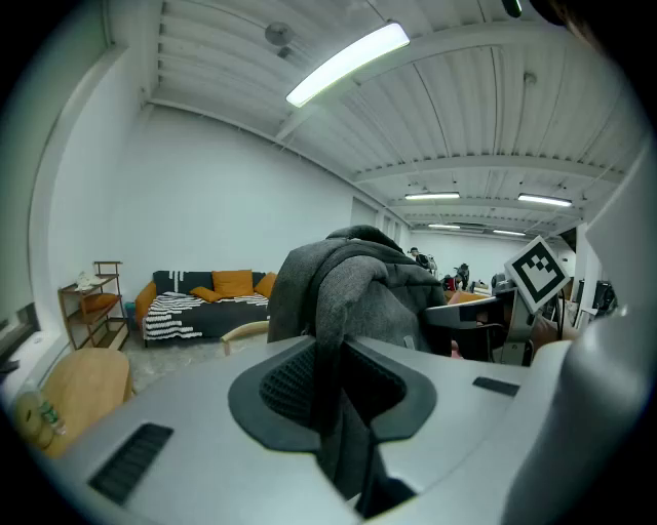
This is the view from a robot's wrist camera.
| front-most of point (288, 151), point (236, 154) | Point (236, 154). |
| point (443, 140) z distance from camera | 6 ft. |
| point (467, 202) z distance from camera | 12 ft. |
